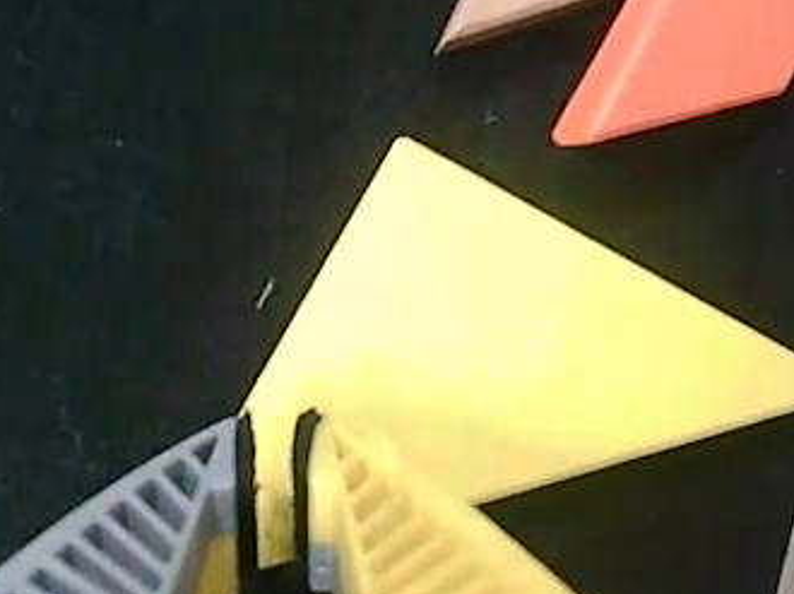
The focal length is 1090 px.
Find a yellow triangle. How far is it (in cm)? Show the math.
Location: (465, 330)
Opposite edges: (464, 168), (555, 480)
Apparent size = √((555 − 464)² + (480 − 168)²) = 325 px
Physical size ≈ 4.1 cm
Depth = focal length × physical size ÷ apparent size = 1090 × 4.1 ÷ 325 = 13.8 cm
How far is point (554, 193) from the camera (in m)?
0.15
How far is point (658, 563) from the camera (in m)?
0.14
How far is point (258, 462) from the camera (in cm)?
13.9
